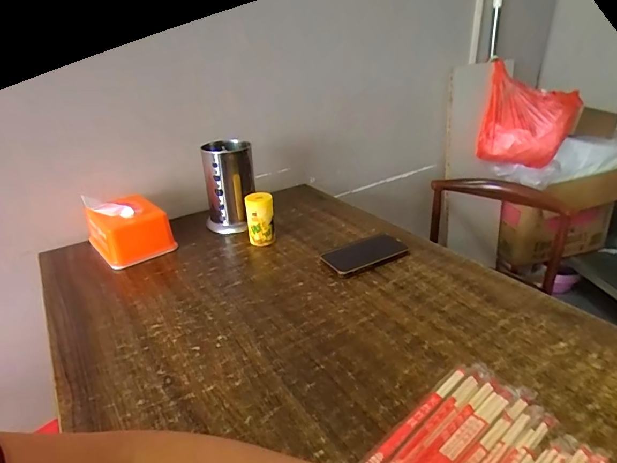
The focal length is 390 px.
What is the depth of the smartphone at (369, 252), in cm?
67.7
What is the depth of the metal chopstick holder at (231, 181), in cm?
73.4
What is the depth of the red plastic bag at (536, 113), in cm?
121.1
